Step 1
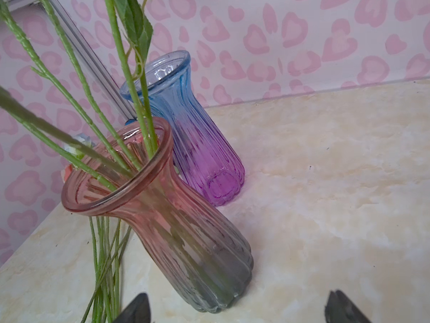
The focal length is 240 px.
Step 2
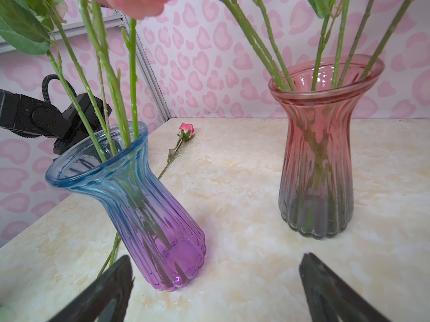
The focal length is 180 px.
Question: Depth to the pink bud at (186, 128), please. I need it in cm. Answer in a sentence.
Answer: From where the picture was taken, the pink bud at (186, 128) is about 63.8 cm away.

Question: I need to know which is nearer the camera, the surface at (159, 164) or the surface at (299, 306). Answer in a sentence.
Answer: In the depth comparison of the surface at (159, 164) and the surface at (299, 306), the closer one is the surface at (299, 306).

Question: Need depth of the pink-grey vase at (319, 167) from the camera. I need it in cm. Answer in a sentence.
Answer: The estimated depth of the pink-grey vase at (319, 167) from the camera is 21.4 cm.

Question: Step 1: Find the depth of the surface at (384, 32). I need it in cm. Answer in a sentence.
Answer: The estimated depth of the surface at (384, 32) from the camera is 42.7 cm.

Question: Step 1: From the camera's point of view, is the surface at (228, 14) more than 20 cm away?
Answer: yep

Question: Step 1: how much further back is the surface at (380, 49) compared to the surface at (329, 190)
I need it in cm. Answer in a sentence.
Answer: Seen from the camera, the surface at (380, 49) lies further off than the surface at (329, 190) by about 10.2 cm.

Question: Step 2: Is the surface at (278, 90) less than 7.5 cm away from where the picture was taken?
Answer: nope

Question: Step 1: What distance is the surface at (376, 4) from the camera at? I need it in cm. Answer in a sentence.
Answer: Relative to the camera, the surface at (376, 4) sits at a depth of 40.9 cm.

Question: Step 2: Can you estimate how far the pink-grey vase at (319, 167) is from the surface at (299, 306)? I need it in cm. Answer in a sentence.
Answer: Taking depth into account, the surface at (299, 306) and the pink-grey vase at (319, 167) are 16.1 cm apart.

